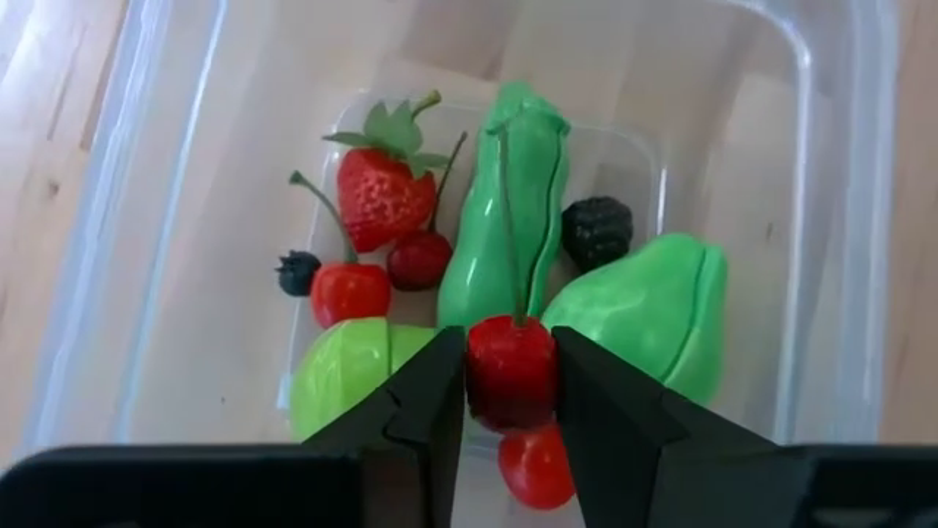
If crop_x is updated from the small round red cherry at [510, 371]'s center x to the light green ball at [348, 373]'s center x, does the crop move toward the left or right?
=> left
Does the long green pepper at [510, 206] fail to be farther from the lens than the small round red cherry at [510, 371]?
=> no
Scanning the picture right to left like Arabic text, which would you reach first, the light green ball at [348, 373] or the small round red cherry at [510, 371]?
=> the small round red cherry
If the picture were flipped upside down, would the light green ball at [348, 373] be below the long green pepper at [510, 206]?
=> no
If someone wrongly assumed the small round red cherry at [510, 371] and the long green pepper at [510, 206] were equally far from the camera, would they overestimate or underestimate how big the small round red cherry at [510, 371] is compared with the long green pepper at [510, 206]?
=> overestimate
